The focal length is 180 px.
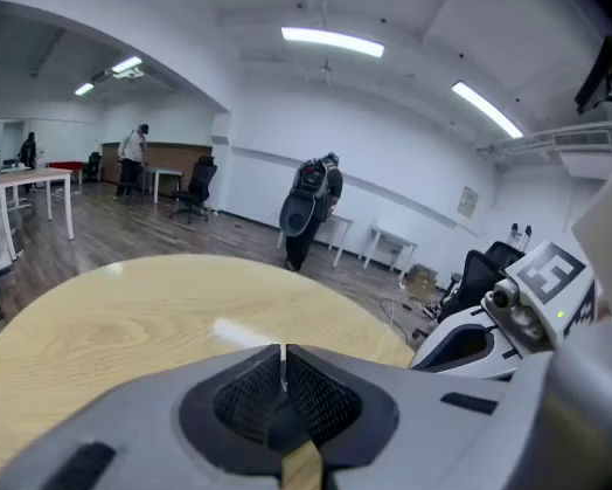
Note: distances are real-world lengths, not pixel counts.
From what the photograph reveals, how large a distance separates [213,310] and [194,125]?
4.750 meters

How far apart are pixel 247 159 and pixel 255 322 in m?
3.863

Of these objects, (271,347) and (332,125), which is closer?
(271,347)

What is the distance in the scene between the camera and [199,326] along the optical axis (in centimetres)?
18.0

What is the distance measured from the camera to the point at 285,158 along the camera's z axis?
10.941ft

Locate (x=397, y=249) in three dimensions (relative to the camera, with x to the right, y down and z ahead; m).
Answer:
(1.969, 0.080, 3.649)

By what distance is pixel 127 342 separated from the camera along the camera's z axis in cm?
11.3

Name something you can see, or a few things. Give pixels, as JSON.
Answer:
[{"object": "backpack", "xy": [308, 209]}]

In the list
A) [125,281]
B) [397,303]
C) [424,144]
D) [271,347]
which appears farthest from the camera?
[424,144]

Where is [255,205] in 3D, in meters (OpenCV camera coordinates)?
(-1.067, -0.862, 3.626)

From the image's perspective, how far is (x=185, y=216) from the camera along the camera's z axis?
9.214ft

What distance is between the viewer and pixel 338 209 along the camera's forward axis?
3.529 metres

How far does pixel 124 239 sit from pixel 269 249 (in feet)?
6.489

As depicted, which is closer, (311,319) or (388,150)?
(311,319)

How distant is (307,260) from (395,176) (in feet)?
7.834

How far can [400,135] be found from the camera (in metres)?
3.025

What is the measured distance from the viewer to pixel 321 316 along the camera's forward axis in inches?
11.60

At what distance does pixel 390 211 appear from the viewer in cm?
343.1
